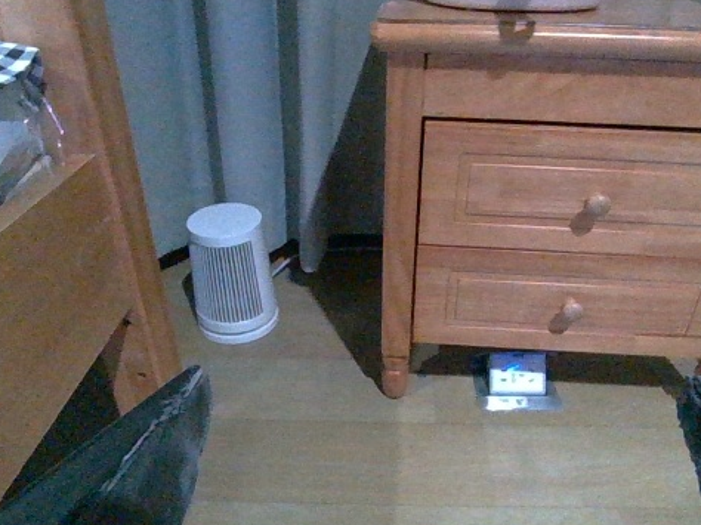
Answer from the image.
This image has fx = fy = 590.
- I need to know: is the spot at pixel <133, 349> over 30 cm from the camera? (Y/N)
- Y.
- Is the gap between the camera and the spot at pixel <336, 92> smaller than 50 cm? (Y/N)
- N.
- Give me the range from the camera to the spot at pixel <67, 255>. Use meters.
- 0.484 m.
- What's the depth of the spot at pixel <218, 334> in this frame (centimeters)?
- 92.0 cm.
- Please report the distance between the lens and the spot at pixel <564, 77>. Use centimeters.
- 56.0 cm.
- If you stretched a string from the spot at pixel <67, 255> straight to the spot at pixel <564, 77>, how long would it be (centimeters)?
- 47.2 cm.
